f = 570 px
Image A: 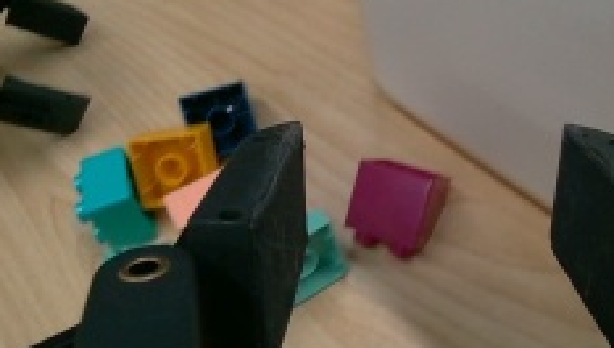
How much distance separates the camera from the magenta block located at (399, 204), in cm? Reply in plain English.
Measured from the camera, the magenta block located at (399, 204) is 22.3 cm away.
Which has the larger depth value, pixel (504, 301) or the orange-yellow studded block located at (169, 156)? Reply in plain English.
Between the orange-yellow studded block located at (169, 156) and pixel (504, 301), the one that lies farther from the camera is the orange-yellow studded block located at (169, 156).
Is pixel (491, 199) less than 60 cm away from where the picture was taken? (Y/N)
Y.
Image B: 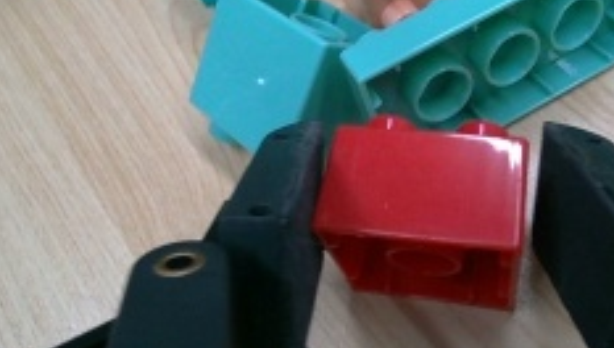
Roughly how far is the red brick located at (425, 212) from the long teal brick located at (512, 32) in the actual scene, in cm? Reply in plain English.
The real-world distance between the red brick located at (425, 212) and the long teal brick located at (512, 32) is approximately 4.7 cm.
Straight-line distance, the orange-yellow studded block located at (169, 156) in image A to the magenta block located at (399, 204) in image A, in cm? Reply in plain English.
In the real scene, the orange-yellow studded block located at (169, 156) in image A and the magenta block located at (399, 204) in image A are separated by 10.3 cm, point to point.
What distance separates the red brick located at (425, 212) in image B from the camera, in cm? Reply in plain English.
From the lens, the red brick located at (425, 212) in image B is about 7.9 cm away.
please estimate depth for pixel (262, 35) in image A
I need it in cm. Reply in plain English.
Pixel (262, 35) in image A sits 34.7 cm from the camera.
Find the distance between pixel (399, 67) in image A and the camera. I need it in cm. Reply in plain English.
Along the camera's viewing axis, pixel (399, 67) in image A is 25.1 cm out.
